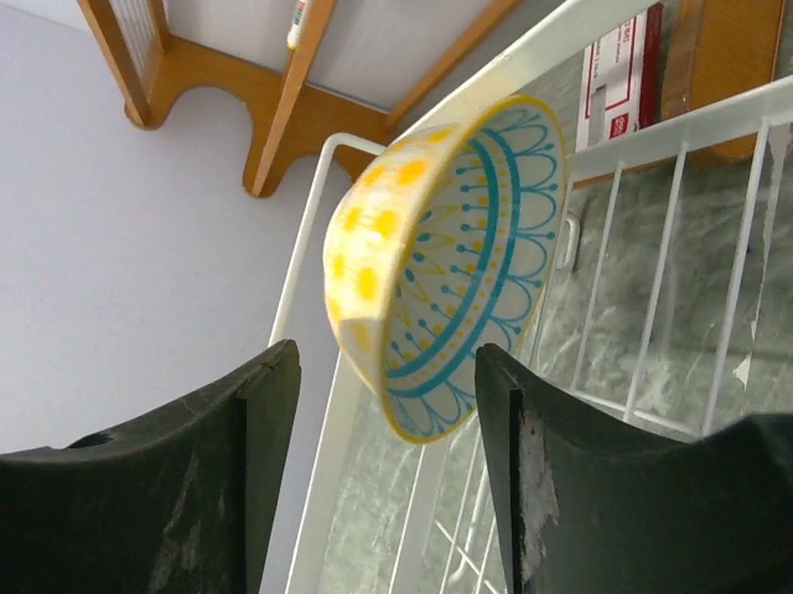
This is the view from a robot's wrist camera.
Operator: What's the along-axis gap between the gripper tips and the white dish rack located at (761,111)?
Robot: approx. 35 mm
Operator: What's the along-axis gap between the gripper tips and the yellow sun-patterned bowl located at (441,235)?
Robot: approx. 52 mm
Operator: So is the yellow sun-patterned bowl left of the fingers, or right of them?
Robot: right
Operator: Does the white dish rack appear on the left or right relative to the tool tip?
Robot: right
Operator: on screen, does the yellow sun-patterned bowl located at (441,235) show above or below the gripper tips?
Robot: above
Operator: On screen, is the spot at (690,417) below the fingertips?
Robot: yes
